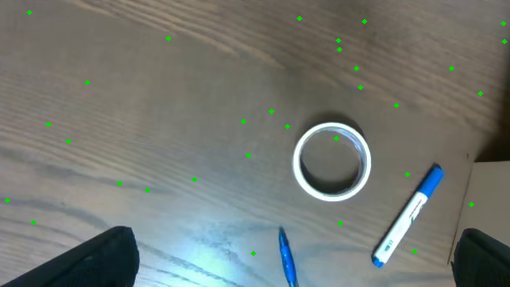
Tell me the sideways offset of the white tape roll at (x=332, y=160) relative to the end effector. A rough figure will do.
48 mm to the right.
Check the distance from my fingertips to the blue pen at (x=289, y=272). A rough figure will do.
Around 328 mm.
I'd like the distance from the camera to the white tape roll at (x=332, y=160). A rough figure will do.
Around 422 mm.
